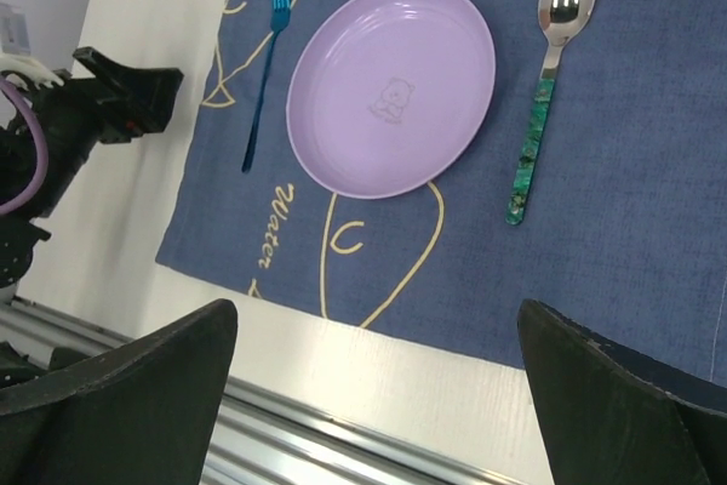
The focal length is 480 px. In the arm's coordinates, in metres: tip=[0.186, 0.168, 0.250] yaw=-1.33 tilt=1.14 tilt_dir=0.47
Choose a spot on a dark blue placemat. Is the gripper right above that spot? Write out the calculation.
Dark blue placemat: at (642, 237)
Where the gripper would land: (515, 331)
Gap right in the image ≈ 0.092 m
Gap up in the image ≈ 0.063 m
Image right, in the arm's axes = (cos(yaw), sin(yaw)) = (cos(-1.33), sin(-1.33)) = (0.238, -0.971)
Image up, in the arm's axes = (-sin(yaw), cos(yaw)) = (0.971, 0.238)
Move = gap right · image right + gap up · image up = 0.092 · (0.238, -0.971) + 0.063 · (0.971, 0.238) = (0.083, -0.074) m
Target = tip + move = (0.186, 0.168) + (0.083, -0.074) = (0.269, 0.094) m
Length of the move = √(0.083² + (-0.074)²) = 0.111 m
Lined up (within 0.02 m)? 0.111 ≥ 0.02, so no
